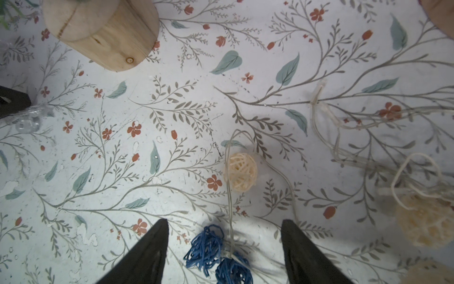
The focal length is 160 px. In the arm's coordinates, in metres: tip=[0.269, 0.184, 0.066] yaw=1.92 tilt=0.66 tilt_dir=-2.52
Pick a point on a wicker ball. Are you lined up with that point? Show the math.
Wicker ball: pixel (240, 172)
Where the gripper would land if lowered vertically: (237, 207)
Gap right in the picture ≈ 0.005 m
Gap up in the picture ≈ 0.030 m
Picture right, in the arm's axes = (cos(yaw), sin(yaw)) = (cos(1.92), sin(1.92)) = (-0.342, 0.940)
Picture up, in the arm's axes = (-sin(yaw), cos(yaw)) = (-0.940, -0.342)
Move = gap right × picture right + gap up × picture up = 0.005 × (-0.342, 0.940) + 0.030 × (-0.940, -0.342) = (-0.030, -0.006) m
New position = tip + move = (0.269, 0.184) + (-0.030, -0.006) = (0.239, 0.178) m
Distance to move = √((-0.030)² + (-0.006)²) = 0.031 m
Lined up (within 0.02 m)? 0.031 ≥ 0.02, so no
